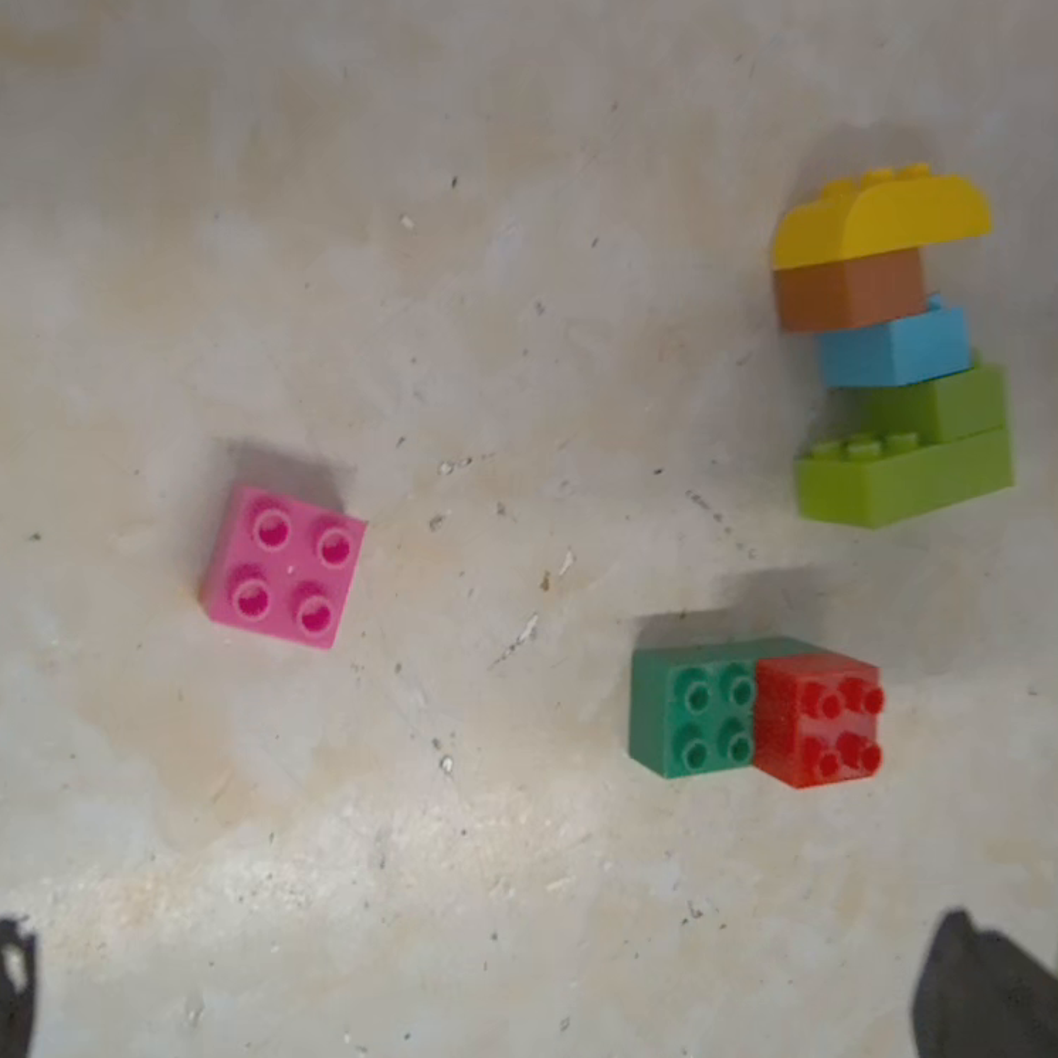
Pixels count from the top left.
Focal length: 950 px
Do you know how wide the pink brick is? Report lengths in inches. 1.4
